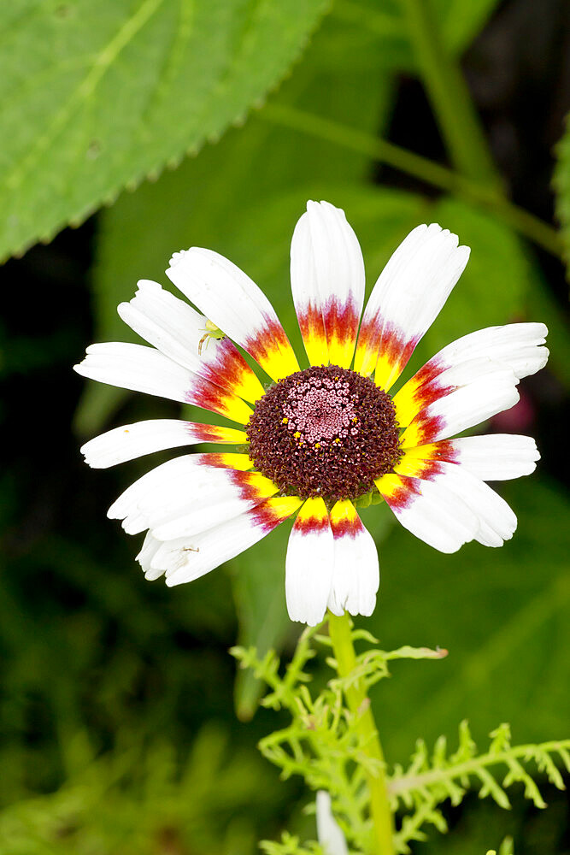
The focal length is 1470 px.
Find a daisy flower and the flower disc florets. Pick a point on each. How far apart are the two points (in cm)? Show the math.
Daisy flower: pixel (314, 414), depth ≈ 19.6 cm
Flower disc florets: pixel (324, 433), depth ≈ 19.6 cm
Gap in the image plane ≈ 0.3 cm
Depth gap = 19.6 - 19.6 = 0.0 cm
Distance = √(gap in the image plane² + depth gap²) = √(0.3² + 0.0²) = 0.3 cm
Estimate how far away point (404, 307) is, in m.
0.200
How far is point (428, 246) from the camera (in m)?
0.194
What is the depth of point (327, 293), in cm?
20.3
